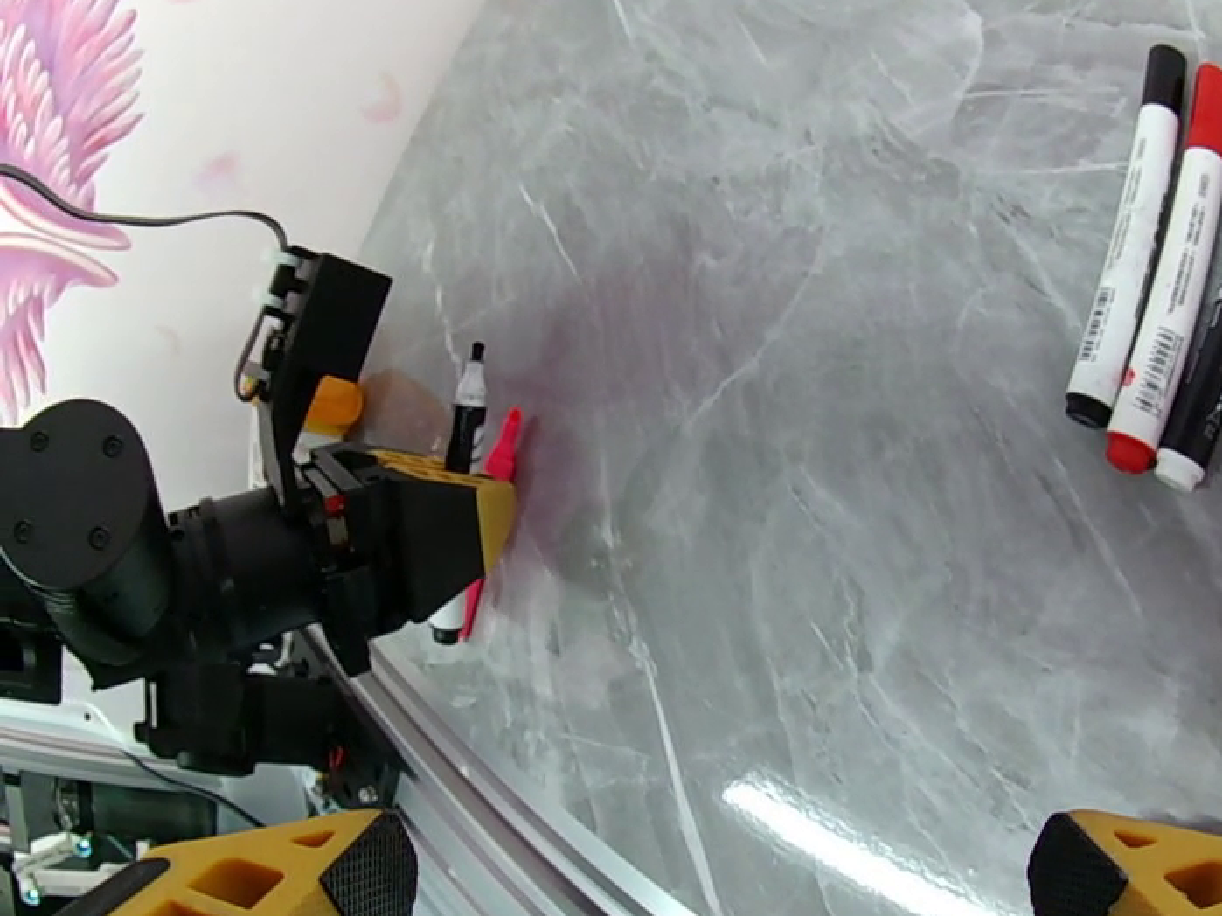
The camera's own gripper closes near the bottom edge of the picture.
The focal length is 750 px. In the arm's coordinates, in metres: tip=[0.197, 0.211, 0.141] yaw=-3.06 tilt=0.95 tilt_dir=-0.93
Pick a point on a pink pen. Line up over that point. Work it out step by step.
Pink pen: pixel (502, 455)
Where the gripper would land: (1009, 769)
Gap right in the image ≈ -0.232 m
Gap up in the image ≈ 0.145 m
Image right, in the arm's axes = (cos(yaw), sin(yaw)) = (cos(-3.06), sin(-3.06)) = (-0.997, -0.082)
Image up, in the arm's axes = (-sin(yaw), cos(yaw)) = (0.082, -0.997)
Move = gap right * image right + gap up * image up = -0.232 * (-0.997, -0.082) + 0.145 * (0.082, -0.997) = (0.243, -0.126) m
Goal = tip + move = (0.197, 0.211) + (0.243, -0.126) = (0.440, 0.085) m
Distance to move = sqrt(0.243^2 + (-0.126)^2) = 0.274 m
Already lined up (within 0.02 m)? 0.274 >= 0.02, so no
